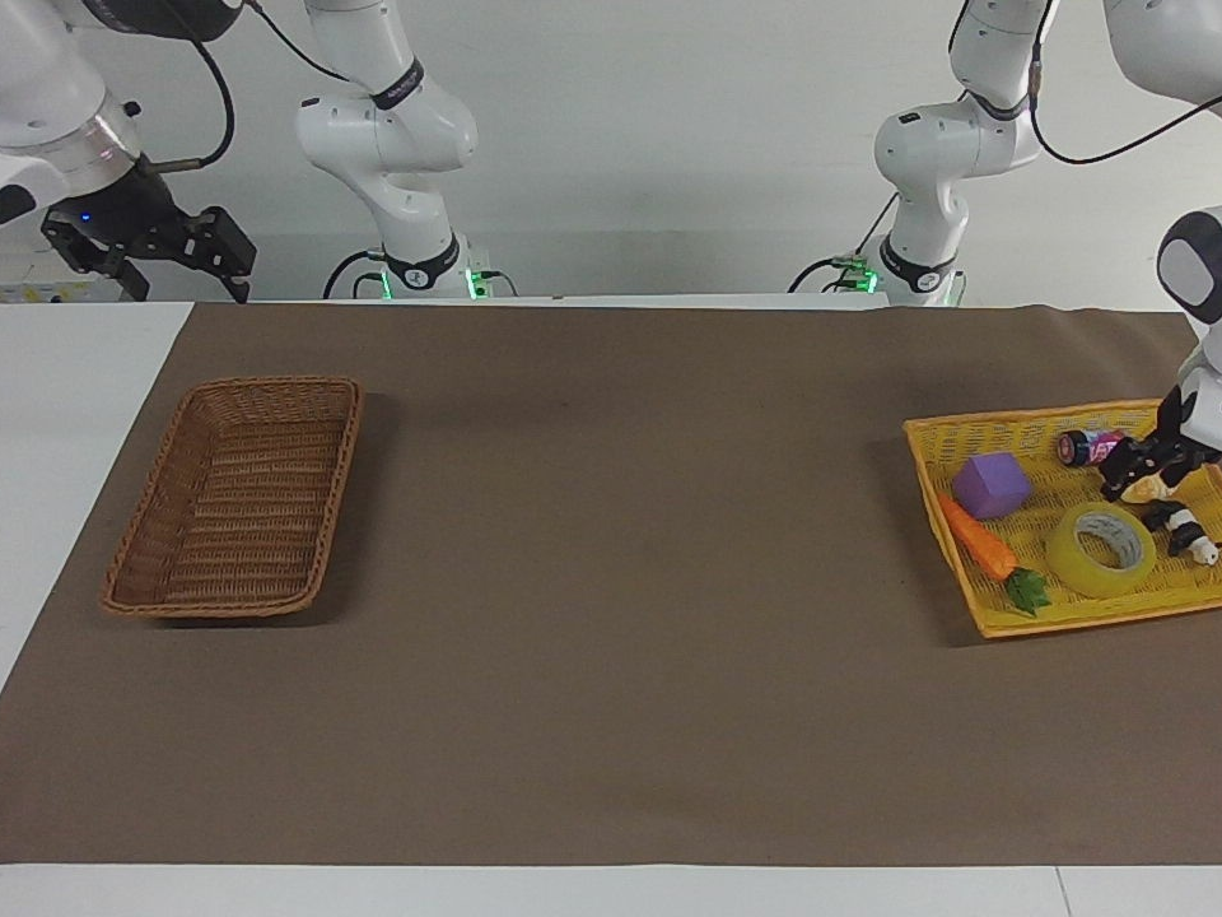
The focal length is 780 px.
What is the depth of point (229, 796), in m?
0.81
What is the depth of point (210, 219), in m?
0.64
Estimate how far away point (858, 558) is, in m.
0.99
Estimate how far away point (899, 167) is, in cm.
111.9
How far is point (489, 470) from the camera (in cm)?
105.7
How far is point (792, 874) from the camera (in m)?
0.78
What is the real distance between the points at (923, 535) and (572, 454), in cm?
47.8
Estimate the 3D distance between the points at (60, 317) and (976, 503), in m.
1.37
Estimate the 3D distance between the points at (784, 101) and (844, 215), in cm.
34.4
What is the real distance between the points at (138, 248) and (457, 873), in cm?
64.1
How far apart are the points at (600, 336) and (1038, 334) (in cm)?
67.8
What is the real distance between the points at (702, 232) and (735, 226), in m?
0.08
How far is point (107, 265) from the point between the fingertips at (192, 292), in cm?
6.9
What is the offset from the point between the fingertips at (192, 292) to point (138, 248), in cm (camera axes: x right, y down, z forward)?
-0.1, -2.0, -7.4
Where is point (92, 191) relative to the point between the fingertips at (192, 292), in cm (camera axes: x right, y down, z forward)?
1.9, -4.1, -15.4
